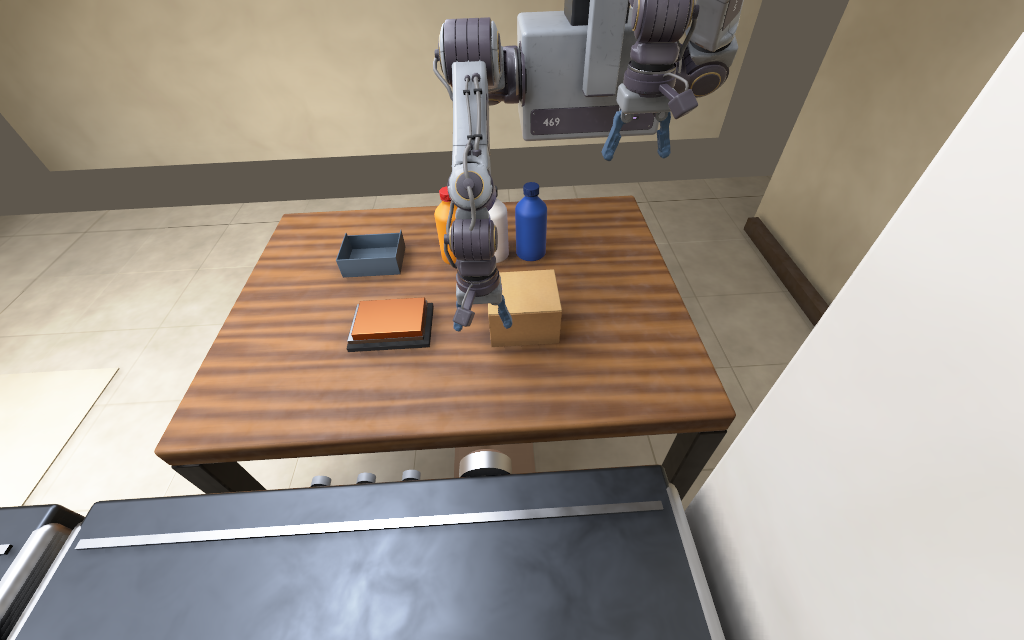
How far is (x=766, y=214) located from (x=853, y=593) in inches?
103.40

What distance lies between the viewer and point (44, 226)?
9.268 feet

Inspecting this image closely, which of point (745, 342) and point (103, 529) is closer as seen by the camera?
point (103, 529)

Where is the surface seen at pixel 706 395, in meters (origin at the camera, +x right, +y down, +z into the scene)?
(0.383, 0.149, 0.857)

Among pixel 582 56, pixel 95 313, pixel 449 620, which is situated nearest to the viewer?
pixel 449 620

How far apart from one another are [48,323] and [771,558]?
124.57 inches

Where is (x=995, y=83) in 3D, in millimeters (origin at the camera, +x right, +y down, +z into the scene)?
(221, -108, 199)

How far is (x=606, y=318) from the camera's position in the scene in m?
1.007

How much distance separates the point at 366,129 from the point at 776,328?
9.864 feet

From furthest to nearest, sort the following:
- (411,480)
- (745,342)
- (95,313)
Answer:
1. (95,313)
2. (745,342)
3. (411,480)

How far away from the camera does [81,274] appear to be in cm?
247.4

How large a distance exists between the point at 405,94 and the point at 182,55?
1425 millimetres

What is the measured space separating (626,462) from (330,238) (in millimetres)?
1274

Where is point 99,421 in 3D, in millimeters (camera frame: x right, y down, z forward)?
(-1708, 420, 1805)

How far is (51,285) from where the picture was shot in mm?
2415

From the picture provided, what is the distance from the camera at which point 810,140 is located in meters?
2.111

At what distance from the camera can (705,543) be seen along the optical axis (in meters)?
0.533

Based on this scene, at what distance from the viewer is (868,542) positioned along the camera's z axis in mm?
286

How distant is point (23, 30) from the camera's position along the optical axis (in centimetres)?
270.6

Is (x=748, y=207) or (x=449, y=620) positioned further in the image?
(x=748, y=207)

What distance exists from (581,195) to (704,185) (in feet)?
2.783

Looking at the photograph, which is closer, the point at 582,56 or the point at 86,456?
the point at 582,56

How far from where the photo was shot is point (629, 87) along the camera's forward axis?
59.5 centimetres
